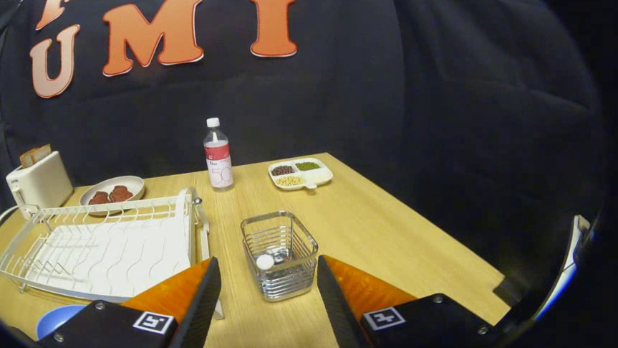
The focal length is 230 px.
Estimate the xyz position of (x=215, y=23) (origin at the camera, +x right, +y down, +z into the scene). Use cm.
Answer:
(-25.9, -53.1, 53.3)

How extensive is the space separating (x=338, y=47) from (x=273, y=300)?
83.1 centimetres

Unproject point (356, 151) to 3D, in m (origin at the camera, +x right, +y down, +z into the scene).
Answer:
(0.184, -0.096, 0.889)

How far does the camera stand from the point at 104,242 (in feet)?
0.982

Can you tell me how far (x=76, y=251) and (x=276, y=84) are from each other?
2.474 feet

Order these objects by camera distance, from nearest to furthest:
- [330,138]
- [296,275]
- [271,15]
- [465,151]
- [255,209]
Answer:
[296,275], [255,209], [271,15], [465,151], [330,138]

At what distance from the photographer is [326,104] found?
0.788 metres

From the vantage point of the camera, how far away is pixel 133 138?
1.953ft

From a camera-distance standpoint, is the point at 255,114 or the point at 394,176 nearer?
the point at 255,114

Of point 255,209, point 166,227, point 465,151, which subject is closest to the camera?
point 166,227

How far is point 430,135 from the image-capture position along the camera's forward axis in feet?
2.539

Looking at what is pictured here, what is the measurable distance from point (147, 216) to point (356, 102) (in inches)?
30.16

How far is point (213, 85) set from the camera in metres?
0.627

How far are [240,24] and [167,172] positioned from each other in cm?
61.3

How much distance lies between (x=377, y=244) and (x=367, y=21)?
0.826 meters

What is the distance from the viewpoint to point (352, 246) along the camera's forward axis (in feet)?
1.179

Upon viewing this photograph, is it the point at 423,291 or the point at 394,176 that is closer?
the point at 423,291

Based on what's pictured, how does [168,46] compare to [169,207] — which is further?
[168,46]

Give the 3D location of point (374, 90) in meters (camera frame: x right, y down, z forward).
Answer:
(0.250, -0.340, 0.789)

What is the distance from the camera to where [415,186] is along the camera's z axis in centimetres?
90.5

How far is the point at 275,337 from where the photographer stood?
0.642 ft

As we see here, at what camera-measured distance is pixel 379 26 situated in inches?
26.67

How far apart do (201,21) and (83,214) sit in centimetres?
71.8
